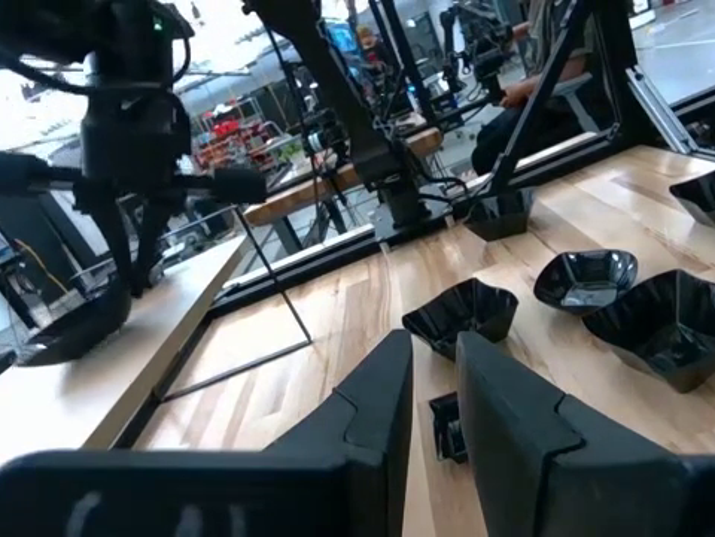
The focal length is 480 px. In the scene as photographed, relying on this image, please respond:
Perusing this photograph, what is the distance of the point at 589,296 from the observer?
406 millimetres

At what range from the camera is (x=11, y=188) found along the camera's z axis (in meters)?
0.323

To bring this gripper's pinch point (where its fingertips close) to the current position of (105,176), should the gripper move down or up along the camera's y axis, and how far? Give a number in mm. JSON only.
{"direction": "up", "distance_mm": 81}

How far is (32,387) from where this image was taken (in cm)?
36.0

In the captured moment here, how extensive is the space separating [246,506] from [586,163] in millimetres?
797

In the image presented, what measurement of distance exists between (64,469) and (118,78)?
36.4 cm

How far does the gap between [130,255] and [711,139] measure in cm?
84.6

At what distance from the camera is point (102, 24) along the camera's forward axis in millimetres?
325

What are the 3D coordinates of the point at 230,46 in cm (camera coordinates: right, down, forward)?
(-93.8, -164.5, 367.6)

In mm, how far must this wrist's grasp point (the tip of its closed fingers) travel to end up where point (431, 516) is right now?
220

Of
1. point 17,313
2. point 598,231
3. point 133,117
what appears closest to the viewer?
point 133,117

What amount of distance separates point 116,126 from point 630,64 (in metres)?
0.699

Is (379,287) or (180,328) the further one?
(379,287)

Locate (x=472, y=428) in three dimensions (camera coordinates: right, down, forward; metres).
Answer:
(0.022, 0.030, 0.089)

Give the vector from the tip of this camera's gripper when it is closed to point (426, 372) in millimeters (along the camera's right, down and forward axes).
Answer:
(42, 71, 311)

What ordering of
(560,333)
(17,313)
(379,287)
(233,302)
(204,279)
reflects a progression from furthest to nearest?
(17,313) → (233,302) → (379,287) → (204,279) → (560,333)

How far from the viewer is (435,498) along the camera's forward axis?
0.294m

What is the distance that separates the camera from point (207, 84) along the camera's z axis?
3752 millimetres

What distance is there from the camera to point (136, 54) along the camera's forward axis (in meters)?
0.343

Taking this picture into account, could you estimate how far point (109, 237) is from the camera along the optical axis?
35.6 centimetres

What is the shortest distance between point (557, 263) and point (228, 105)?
376.7 centimetres

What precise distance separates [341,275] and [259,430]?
13.01 inches

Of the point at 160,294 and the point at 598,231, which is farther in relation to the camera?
the point at 598,231

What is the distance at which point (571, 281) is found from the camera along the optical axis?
0.428 m

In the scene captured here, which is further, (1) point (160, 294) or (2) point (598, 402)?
(1) point (160, 294)

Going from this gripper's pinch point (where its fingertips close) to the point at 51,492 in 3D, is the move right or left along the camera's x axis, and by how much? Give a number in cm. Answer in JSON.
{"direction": "left", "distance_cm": 4.1}

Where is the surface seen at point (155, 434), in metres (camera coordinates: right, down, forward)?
(-0.219, 0.182, 0.542)
